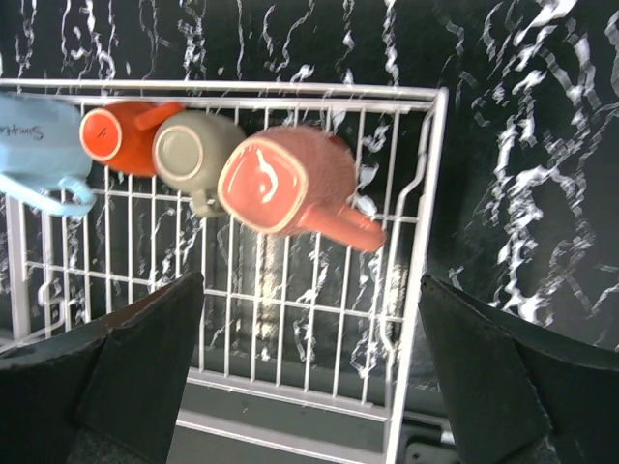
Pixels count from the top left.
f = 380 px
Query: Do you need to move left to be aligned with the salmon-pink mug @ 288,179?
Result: yes
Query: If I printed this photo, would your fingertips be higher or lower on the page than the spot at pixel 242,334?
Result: higher
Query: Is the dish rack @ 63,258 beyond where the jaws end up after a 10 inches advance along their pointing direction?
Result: no
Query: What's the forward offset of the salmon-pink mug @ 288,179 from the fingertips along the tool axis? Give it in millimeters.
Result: about 76 millimeters
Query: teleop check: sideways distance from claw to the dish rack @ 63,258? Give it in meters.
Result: left by 0.291 meters
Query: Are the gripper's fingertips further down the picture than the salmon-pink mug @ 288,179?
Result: yes
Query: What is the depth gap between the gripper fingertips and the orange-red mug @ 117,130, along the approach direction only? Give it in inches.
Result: about 6.3 inches
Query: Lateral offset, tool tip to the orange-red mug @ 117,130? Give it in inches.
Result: left by 5.7 inches
